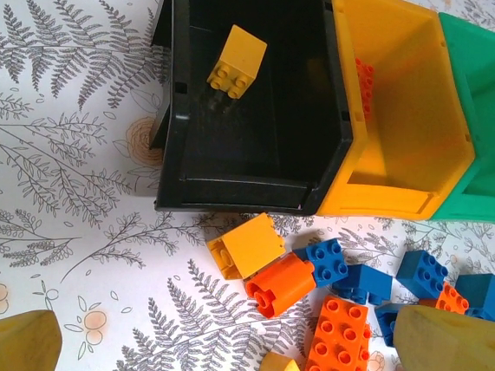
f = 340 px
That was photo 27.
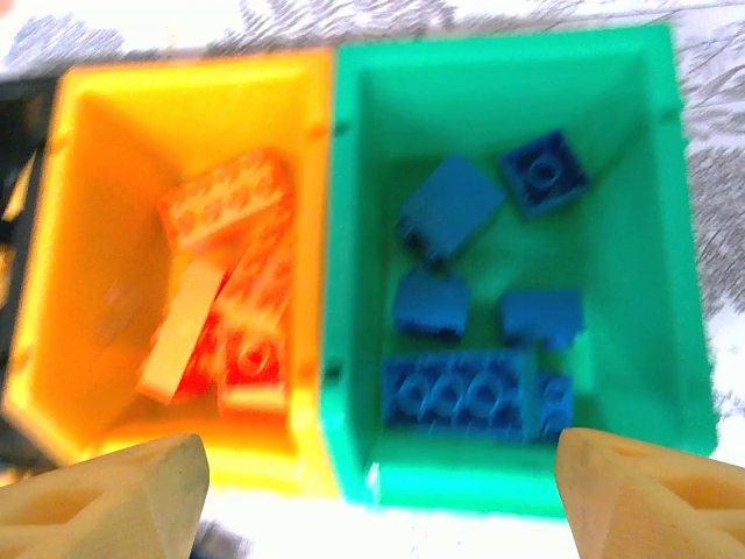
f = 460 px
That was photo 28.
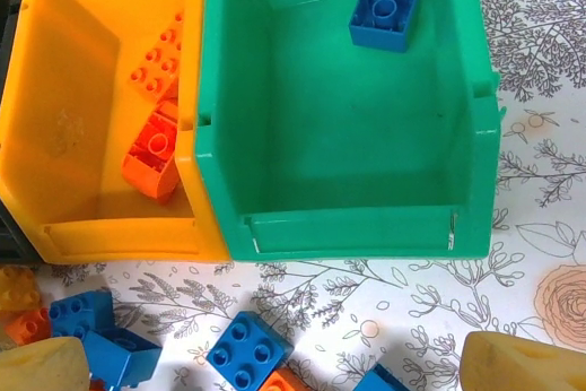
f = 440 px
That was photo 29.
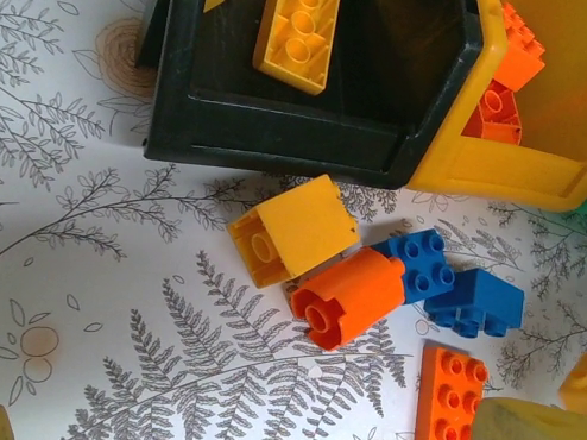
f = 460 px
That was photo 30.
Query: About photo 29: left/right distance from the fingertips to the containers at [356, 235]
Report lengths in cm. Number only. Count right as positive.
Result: 4.0
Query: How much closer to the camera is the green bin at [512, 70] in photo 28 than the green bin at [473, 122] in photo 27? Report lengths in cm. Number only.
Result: 10.4
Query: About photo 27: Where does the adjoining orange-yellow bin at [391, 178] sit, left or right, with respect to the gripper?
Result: right
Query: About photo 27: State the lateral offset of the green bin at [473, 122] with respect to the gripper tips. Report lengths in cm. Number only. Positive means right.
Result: 20.4
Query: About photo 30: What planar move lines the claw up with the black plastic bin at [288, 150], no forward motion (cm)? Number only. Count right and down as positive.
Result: 2.0, -2.7
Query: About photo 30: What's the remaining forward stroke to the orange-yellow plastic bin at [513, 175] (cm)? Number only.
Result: 15.5
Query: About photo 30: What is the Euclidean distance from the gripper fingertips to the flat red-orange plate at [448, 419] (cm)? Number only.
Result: 16.7
